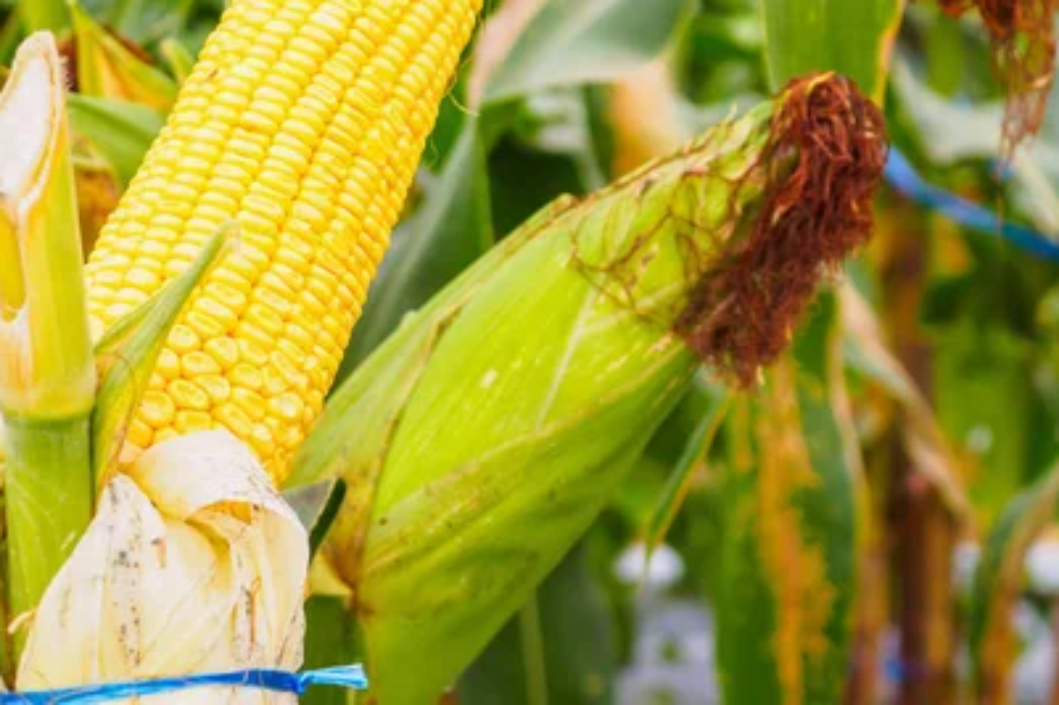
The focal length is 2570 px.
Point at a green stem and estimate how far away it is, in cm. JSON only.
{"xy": [35, 323], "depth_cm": 53.8}
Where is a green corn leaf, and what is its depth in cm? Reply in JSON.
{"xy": [141, 355], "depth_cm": 55.7}
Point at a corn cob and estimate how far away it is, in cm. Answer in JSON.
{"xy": [305, 133], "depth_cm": 63.8}
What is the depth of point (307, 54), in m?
0.644
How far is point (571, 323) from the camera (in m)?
0.669
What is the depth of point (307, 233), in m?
0.635
